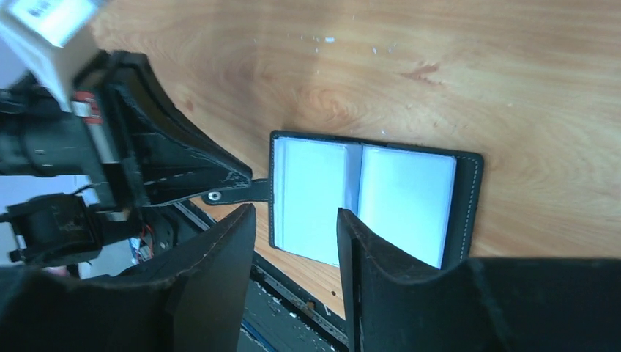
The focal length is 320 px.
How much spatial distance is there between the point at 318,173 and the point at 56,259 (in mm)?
340

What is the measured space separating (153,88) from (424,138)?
18.0cm

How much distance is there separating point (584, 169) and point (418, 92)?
0.09 metres

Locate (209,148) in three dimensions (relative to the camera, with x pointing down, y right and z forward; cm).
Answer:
(-1.9, -7.3, 23.2)

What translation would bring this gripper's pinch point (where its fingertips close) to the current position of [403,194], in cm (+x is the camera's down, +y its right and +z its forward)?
(-0.5, 6.9, 5.5)

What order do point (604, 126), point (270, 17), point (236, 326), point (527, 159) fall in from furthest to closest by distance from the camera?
point (270, 17) > point (527, 159) > point (604, 126) > point (236, 326)

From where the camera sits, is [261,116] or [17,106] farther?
[261,116]

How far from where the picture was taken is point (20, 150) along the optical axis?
0.19 meters

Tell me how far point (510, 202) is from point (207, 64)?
0.29 meters

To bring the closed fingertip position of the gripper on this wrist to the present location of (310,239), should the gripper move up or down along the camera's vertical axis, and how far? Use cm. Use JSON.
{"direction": "down", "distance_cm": 3.5}

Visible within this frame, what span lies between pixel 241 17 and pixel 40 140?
0.599ft

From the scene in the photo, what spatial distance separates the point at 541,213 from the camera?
0.541 feet

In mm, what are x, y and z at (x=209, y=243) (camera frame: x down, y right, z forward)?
(22, -30, 98)

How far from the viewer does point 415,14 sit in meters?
0.19

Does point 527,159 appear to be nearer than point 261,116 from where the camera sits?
Yes

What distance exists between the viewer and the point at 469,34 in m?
0.17

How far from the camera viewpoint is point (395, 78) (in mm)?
202

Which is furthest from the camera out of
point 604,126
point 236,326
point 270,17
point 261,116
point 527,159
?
point 261,116

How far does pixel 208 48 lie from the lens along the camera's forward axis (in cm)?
31.8

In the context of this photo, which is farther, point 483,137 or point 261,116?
point 261,116

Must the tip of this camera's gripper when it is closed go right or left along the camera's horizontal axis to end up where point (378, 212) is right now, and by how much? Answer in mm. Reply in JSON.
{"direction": "right", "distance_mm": 55}

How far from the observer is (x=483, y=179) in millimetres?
180

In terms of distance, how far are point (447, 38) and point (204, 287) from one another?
18.1 centimetres

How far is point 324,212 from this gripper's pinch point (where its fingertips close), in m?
0.10

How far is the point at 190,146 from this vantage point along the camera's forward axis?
0.22 metres

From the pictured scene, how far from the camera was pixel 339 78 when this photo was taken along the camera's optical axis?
22.8 cm

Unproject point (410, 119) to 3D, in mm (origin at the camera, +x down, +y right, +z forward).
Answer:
(-35, 66, 201)
